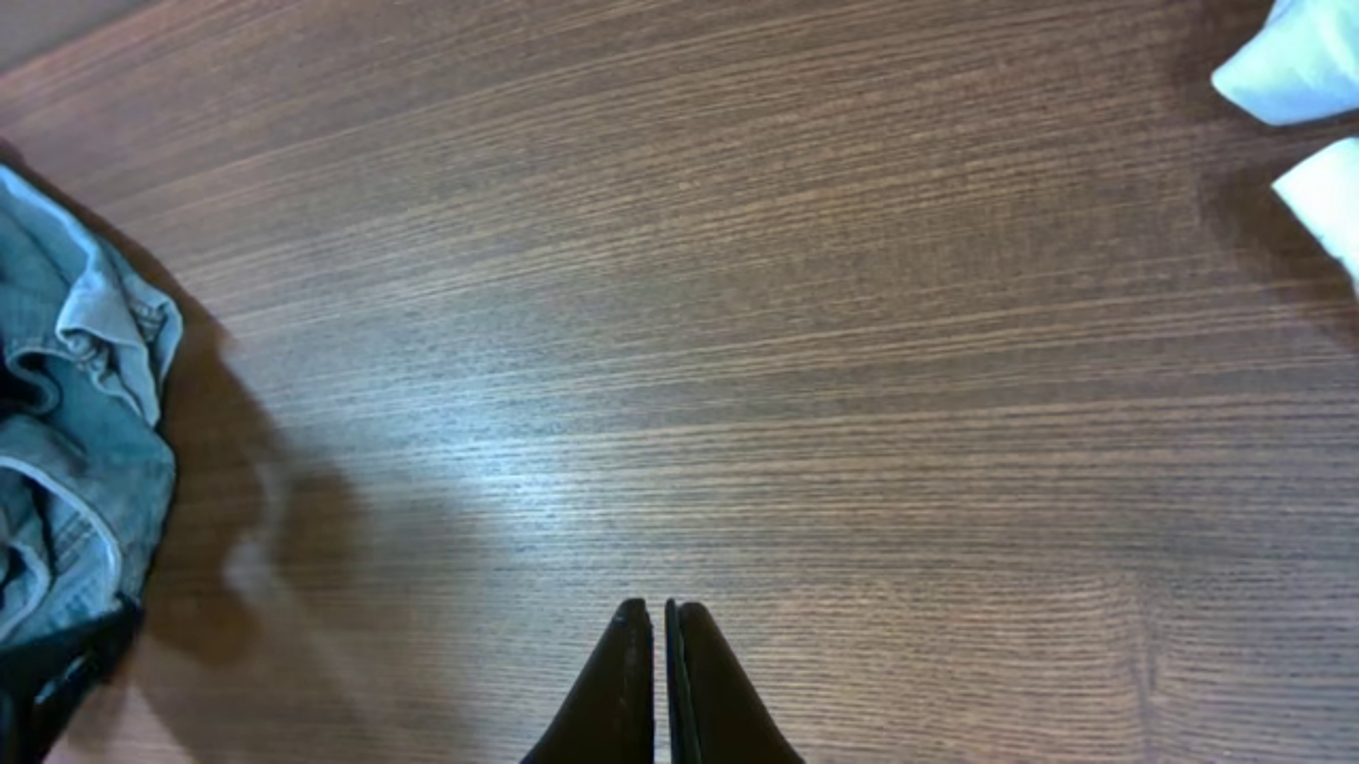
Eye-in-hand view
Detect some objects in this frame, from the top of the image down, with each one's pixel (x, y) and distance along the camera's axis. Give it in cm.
- white cloth: [1302, 66], 16.1 cm
- blue denim cloth: [88, 346], 27.8 cm

